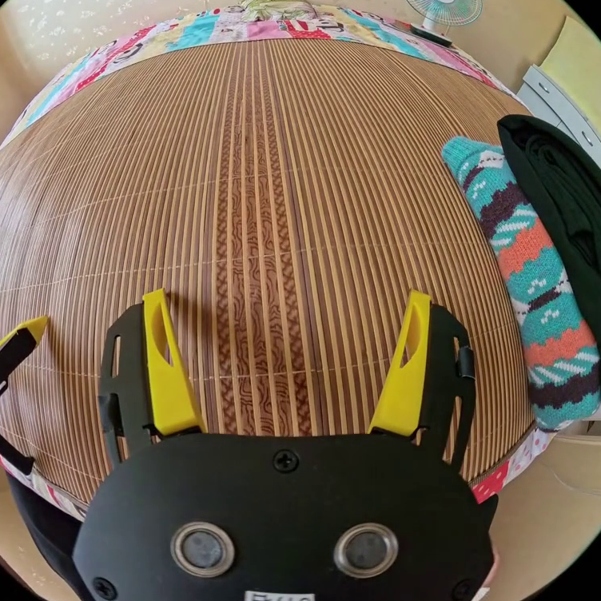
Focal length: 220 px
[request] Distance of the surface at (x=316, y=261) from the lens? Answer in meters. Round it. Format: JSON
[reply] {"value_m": 0.15}
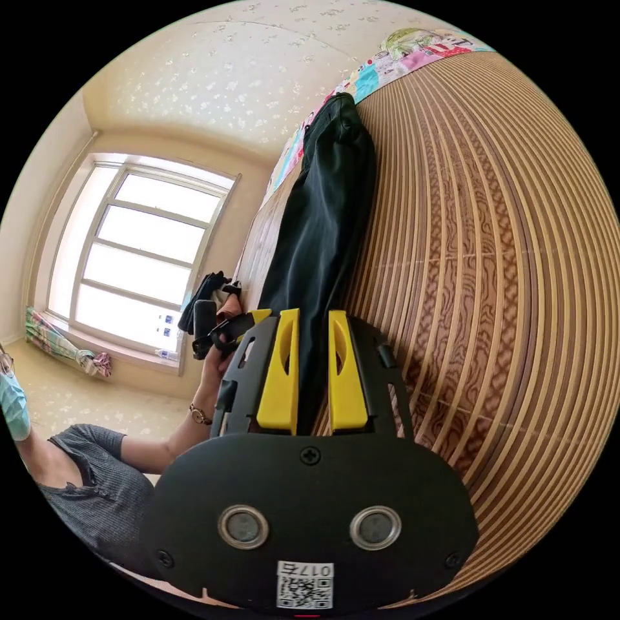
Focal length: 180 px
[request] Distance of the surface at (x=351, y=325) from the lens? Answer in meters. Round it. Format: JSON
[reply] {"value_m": 0.10}
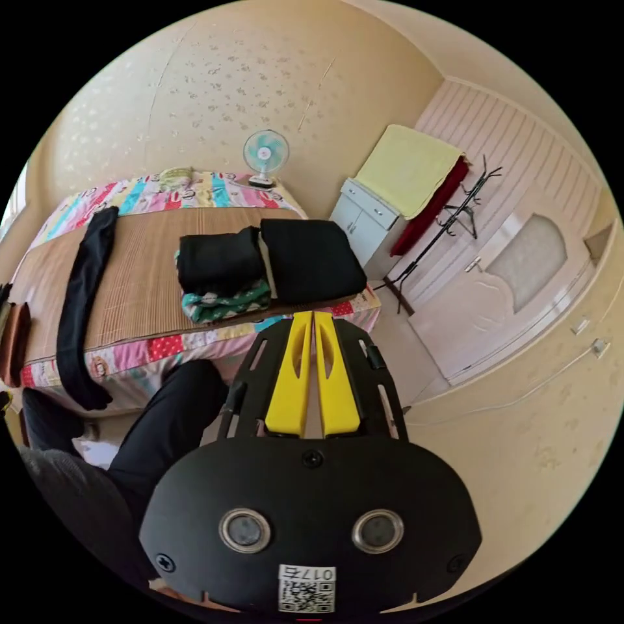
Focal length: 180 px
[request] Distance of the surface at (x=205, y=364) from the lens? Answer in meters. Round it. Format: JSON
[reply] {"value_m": 0.59}
